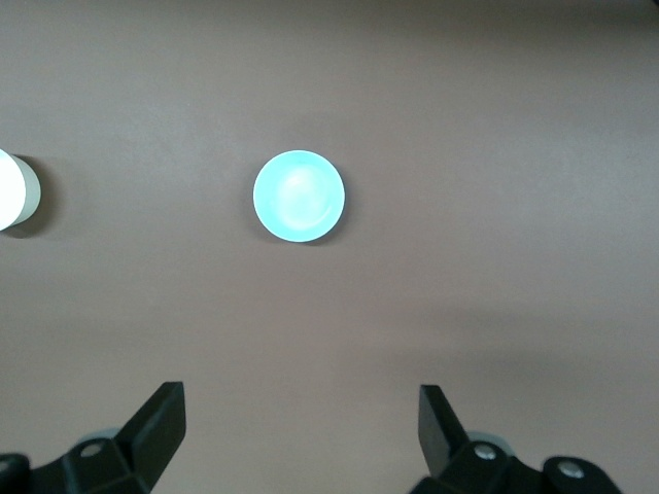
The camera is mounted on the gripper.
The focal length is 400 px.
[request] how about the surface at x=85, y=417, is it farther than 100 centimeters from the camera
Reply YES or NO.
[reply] NO
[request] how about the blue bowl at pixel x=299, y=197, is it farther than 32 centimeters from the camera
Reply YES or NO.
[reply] YES
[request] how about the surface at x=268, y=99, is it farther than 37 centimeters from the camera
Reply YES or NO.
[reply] YES
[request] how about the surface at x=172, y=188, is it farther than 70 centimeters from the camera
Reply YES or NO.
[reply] NO
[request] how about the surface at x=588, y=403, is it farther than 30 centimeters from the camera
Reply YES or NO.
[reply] YES
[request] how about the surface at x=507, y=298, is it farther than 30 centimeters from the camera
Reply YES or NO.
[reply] YES
